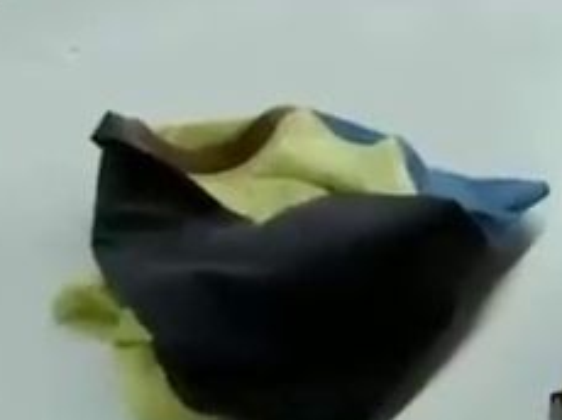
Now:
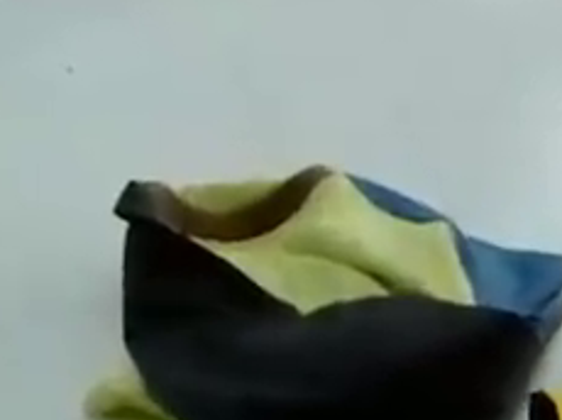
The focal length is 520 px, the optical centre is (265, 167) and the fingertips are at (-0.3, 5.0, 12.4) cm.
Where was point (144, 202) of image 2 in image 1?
[118, 129]
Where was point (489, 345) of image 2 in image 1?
[432, 232]
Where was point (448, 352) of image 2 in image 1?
[388, 238]
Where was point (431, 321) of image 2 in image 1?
[372, 213]
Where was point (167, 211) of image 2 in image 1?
[139, 137]
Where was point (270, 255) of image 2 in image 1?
[238, 184]
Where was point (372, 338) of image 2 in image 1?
[311, 226]
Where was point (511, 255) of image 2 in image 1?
[475, 181]
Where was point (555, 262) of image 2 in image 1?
[519, 185]
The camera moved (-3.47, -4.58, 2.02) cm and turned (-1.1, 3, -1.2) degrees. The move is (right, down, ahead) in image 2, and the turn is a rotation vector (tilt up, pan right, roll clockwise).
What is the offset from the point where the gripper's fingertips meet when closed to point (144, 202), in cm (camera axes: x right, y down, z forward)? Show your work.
Same point in image 1: (118, 129)
Lens distortion: small
With the camera's turn undone = (118, 129) rotated by (1.1, -3, 1.2) degrees = (89, 115)
Shift in y = 115 - 202 = -87 px
Pixels from centre = 115 - 167 = -52 px
Depth = (focal length × move down - pixels from centre × move ahead) / shift = (520 × (-4.58) - (-52) × 2.02) / (-87) = (-2381.6 - (-105.04)) / (-87) = -2276.56 / (-87) = 26.2 cm
Right of the camera = (x - centre x) × depth / focal length = (144 - 265) × 26.2 / 520 = -6.1 cm
Down from the camera = (y - centre y) × depth / focal length = (202 - 167) × 26.2 / 520 = 1.8 cm
From the fingertips = (right, down, depth) - fingertips = (-6.1, 1.8, 26.2) - (-0.3, 5.0, 12.4) = (-5.8, -3.2, 13.8) cm
Would the fingertips close on that exact spot? no
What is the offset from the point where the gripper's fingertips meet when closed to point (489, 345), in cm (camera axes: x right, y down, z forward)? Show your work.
Same point in image 1: (432, 232)
Lens distortion: too large to triangulate
Depth by eye ≈ 17.9 cm
Right of the camera ≈ 8.7 cm
Down from the camera ≈ 6.9 cm
From the fingertips = (right, down, depth) - fingertips = (8.7, 6.9, 17.9) - (-0.3, 5.0, 12.4) = (9.0, 1.9, 5.5) cm
Would the fingertips close on that exact spot? no
